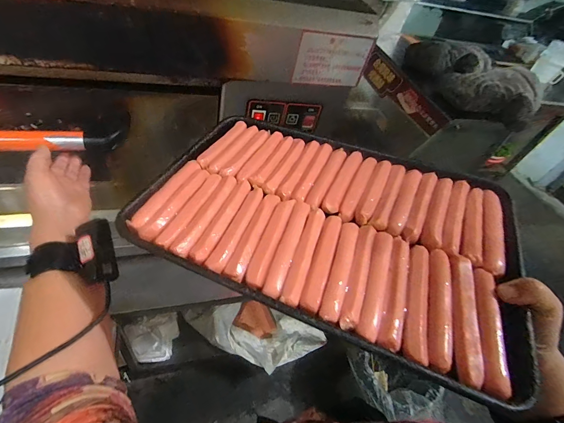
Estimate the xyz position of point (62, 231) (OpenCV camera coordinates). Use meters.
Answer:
(-0.264, 0.024, 0.352)

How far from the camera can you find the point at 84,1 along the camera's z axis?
362mm

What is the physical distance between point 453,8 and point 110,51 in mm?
2570

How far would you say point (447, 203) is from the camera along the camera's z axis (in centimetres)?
37.0

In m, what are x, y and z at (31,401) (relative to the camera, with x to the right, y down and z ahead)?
(-0.212, 0.160, 0.246)

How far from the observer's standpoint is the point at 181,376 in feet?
3.967

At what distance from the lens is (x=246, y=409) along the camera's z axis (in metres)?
1.243

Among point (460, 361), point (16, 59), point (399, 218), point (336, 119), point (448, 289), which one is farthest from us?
point (336, 119)

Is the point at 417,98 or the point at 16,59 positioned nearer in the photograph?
the point at 16,59

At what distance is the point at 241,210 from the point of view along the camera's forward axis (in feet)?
1.090

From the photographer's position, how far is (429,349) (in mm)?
259

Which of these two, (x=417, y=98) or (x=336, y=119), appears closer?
(x=417, y=98)

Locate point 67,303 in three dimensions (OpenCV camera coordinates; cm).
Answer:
(-22.5, 9.7, 30.8)

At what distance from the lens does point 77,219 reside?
0.379m

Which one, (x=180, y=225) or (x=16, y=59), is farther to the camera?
(x=16, y=59)

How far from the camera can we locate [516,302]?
28.6 cm

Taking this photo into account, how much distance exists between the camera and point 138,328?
1.036 m

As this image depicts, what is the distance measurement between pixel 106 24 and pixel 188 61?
11.0cm

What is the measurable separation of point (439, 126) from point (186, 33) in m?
0.553

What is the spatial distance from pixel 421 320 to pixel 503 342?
6.8cm

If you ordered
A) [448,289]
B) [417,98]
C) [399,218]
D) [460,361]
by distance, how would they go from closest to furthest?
[460,361]
[448,289]
[399,218]
[417,98]

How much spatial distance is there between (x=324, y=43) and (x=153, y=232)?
1.299ft

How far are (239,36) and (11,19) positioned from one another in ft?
0.936
